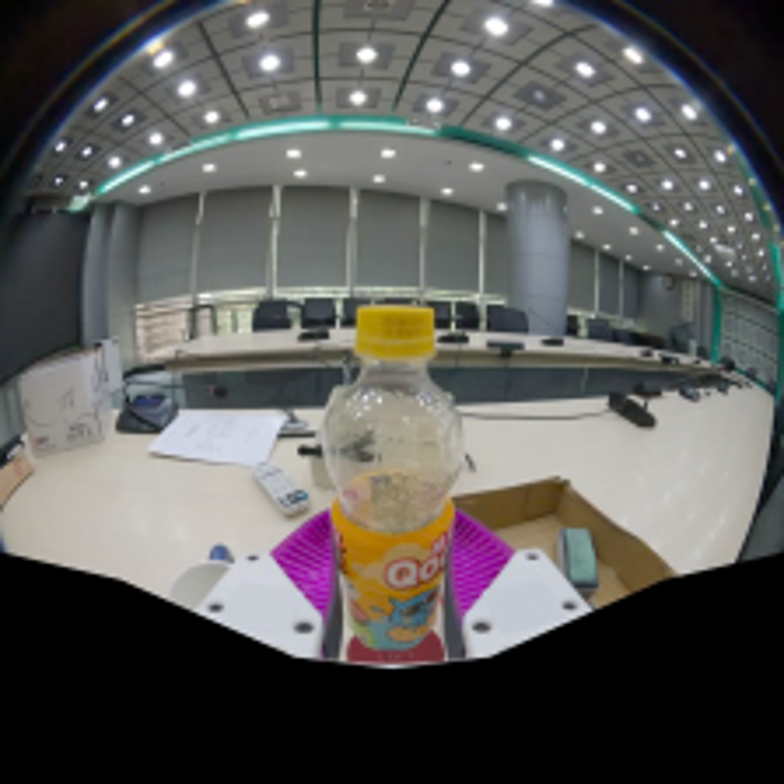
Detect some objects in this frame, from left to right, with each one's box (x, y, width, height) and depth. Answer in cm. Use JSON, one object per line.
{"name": "white paper sheet", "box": [150, 410, 137, 56], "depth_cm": 58.5}
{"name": "white cup", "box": [168, 560, 63, 49], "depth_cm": 18.4}
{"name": "white remote control", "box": [252, 462, 60, 52], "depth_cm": 41.7}
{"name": "black office chair", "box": [252, 301, 38, 31], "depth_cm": 410.3}
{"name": "black office chair", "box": [301, 298, 35, 31], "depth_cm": 457.2}
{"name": "black office chair", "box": [340, 298, 31, 31], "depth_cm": 490.0}
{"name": "black office chair", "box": [427, 301, 25, 28], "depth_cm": 544.1}
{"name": "brown cardboard box", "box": [455, 480, 221, 129], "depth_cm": 38.6}
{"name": "black office chair", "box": [455, 301, 25, 31], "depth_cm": 566.0}
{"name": "black office chair", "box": [490, 308, 38, 24], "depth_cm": 326.8}
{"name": "black office chair", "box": [588, 318, 24, 25], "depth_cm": 307.9}

